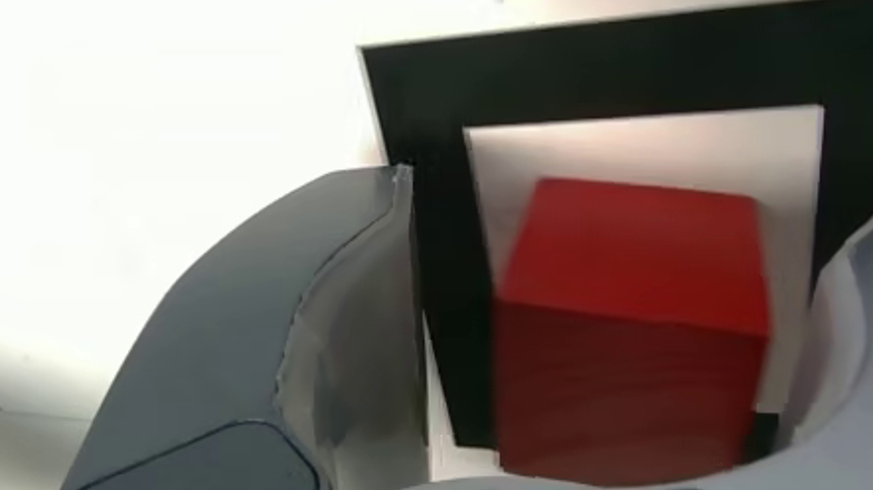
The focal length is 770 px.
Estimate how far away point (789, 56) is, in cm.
12.4
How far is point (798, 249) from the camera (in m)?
0.142
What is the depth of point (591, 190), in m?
0.144
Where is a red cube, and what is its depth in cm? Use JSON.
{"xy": [631, 319], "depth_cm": 11.5}
